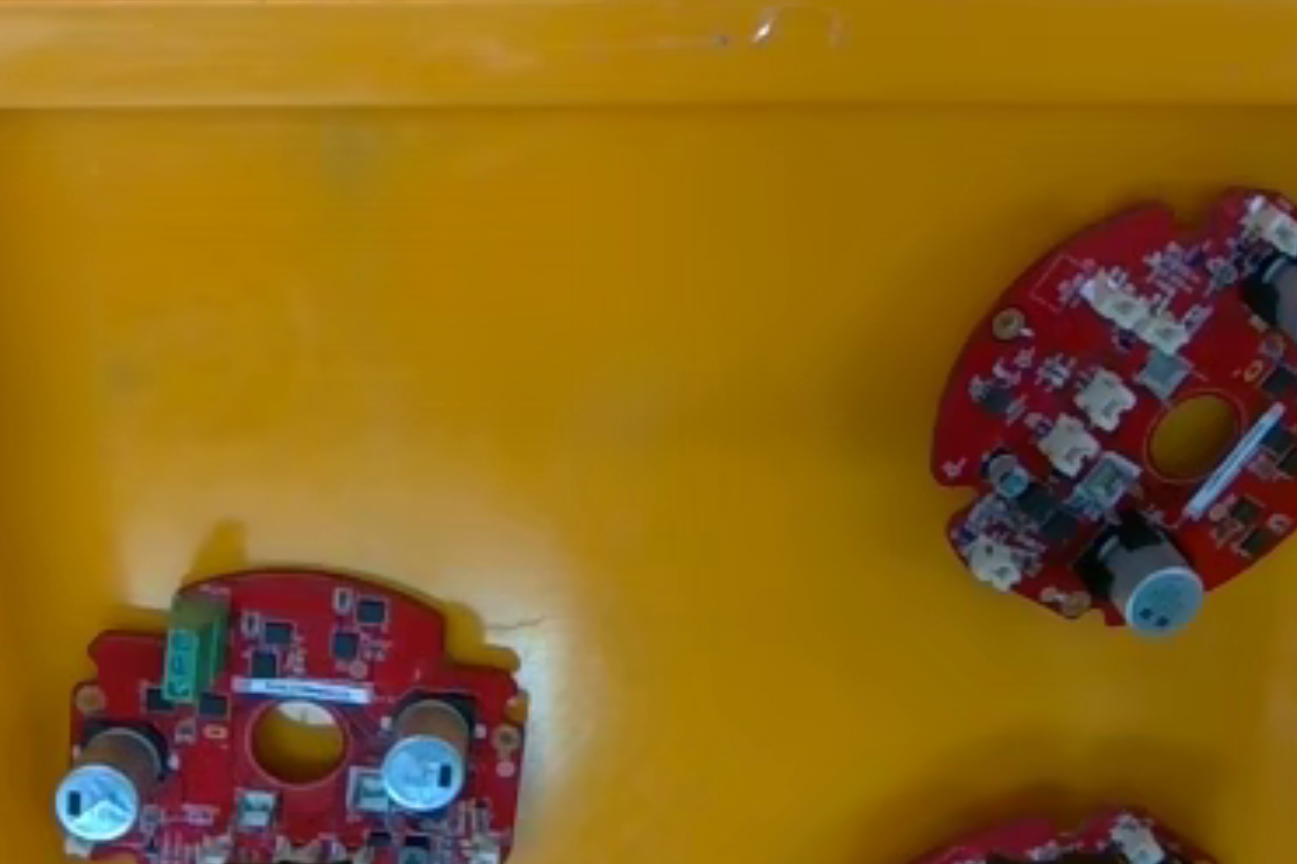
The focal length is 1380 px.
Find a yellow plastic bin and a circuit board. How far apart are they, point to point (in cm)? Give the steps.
Yellow plastic bin: at (606, 141), depth ≈ 24.6 cm
Circuit board: at (354, 655), depth ≈ 27.7 cm
Offset across the image ≈ 11.4 cm
Depth offset = 27.7 − 24.6 = 3.1 cm
Distance = √(offset across the image² + depth offset²) = √(11.4² + 3.1²) = 11.8 cm
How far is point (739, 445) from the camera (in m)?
0.268
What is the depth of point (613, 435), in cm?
26.6
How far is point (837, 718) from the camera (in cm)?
29.2
